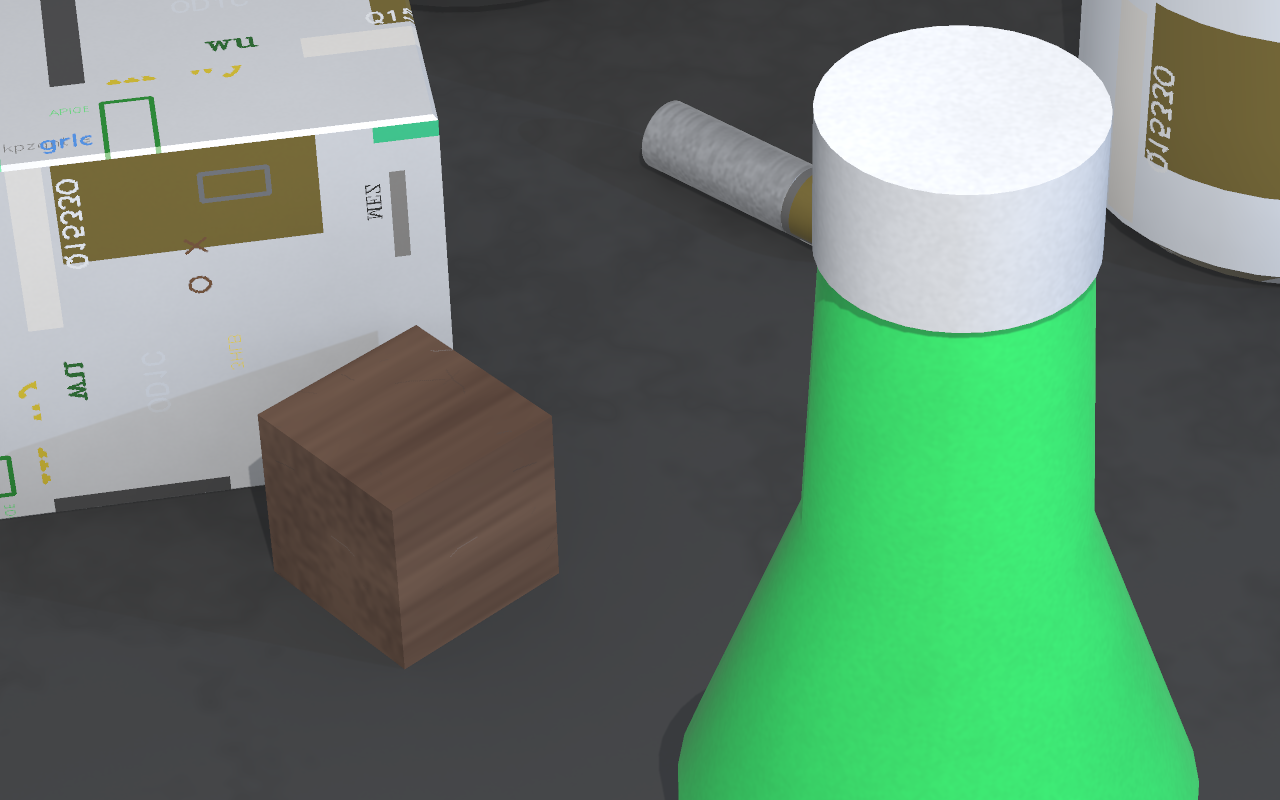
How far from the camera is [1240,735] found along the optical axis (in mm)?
649

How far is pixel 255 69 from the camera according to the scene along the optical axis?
2.207 feet

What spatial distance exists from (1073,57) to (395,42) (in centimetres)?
29.8

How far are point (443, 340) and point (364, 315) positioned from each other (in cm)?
1.6

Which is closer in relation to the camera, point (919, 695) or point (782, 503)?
point (919, 695)

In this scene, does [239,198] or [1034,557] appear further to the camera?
[239,198]

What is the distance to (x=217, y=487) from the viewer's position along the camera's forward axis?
0.702 metres

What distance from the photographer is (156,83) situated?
2.198 feet

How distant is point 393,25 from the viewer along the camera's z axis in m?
0.683

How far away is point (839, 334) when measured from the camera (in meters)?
0.397

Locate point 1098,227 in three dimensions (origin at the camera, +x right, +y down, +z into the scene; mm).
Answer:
(46, -17, 390)

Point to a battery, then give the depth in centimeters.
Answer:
(731, 167), 75.9 centimeters

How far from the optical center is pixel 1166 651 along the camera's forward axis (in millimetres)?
665

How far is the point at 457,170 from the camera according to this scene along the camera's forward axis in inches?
30.73

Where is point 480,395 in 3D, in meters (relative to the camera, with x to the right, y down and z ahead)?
(-0.027, -0.001, 0.667)

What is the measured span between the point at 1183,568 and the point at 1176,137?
0.303ft

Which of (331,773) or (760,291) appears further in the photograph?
(760,291)

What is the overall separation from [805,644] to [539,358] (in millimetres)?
317
